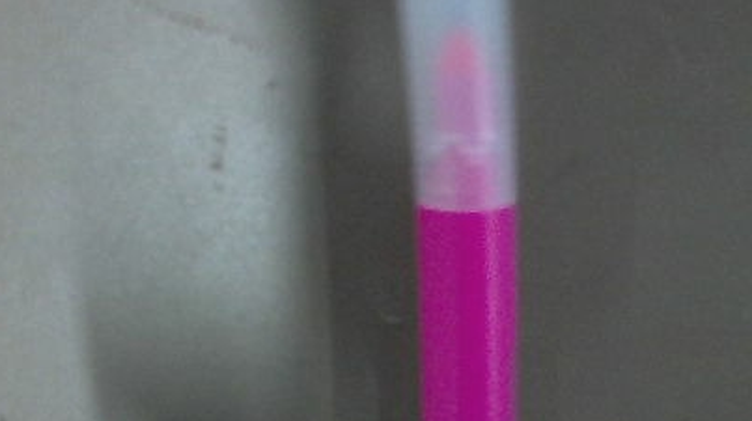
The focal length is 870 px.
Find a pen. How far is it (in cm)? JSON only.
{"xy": [452, 2], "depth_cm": 12.8}
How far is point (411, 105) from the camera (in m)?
0.135
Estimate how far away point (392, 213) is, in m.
0.142
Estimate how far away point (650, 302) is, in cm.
14.9
